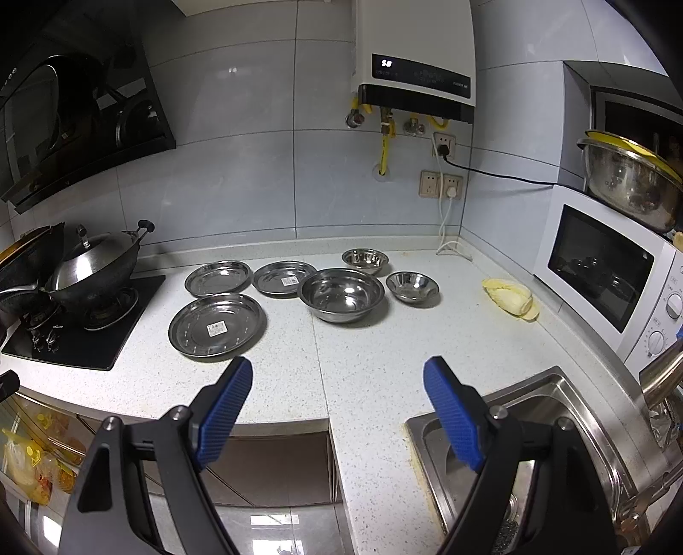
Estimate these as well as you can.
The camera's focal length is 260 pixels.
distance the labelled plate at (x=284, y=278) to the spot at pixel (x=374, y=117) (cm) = 52
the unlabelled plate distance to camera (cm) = 67
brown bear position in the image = Not in view
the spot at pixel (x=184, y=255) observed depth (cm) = 72
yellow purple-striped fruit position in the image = No yellow purple-striped fruit in view
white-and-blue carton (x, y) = No white-and-blue carton visible
